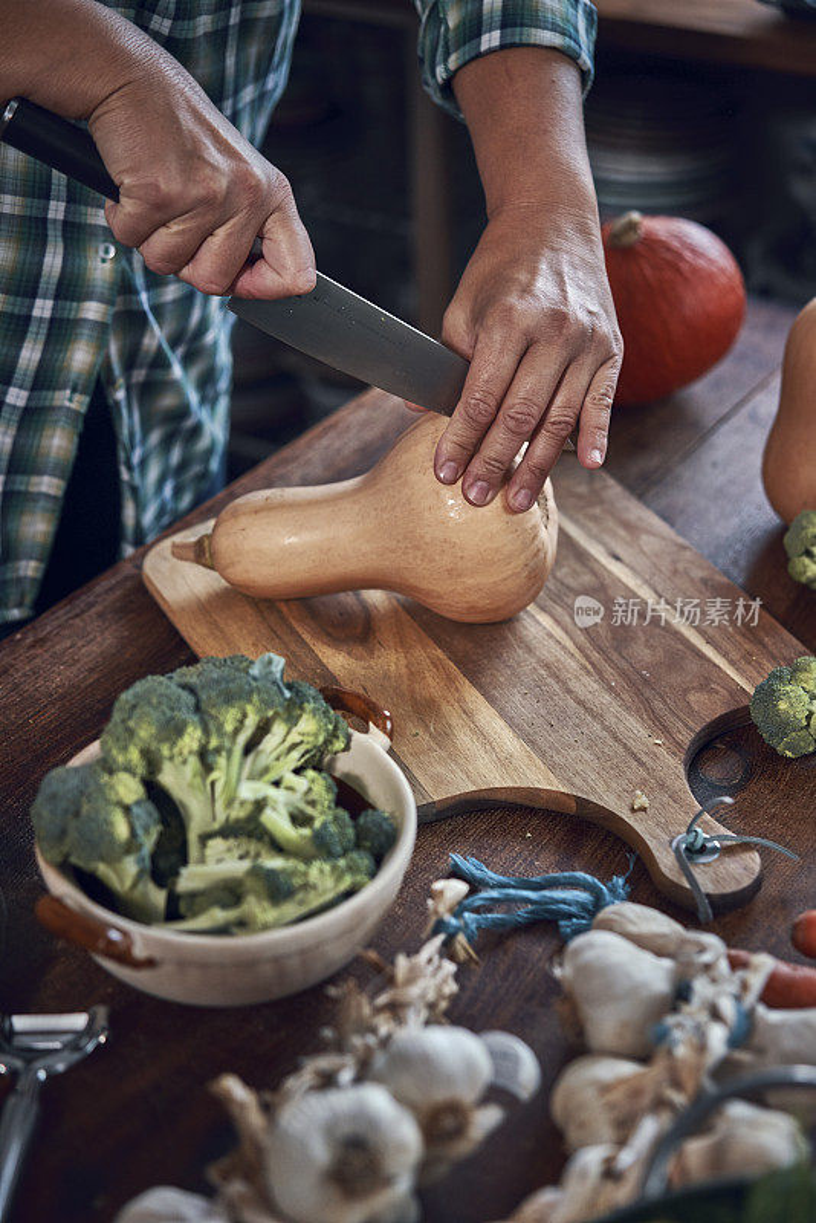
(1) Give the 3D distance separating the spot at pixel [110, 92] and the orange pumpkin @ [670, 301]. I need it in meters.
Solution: Around 0.509 m, point to point.
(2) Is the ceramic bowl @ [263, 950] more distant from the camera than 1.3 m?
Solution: No.
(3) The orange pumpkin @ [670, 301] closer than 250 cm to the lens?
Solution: Yes.
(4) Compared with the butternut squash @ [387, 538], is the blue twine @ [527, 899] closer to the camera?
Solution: Yes.
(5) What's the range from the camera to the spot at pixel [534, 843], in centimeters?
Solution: The camera is 87.5 cm from the spot at pixel [534, 843].
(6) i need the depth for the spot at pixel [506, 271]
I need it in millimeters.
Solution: Approximately 983 mm.
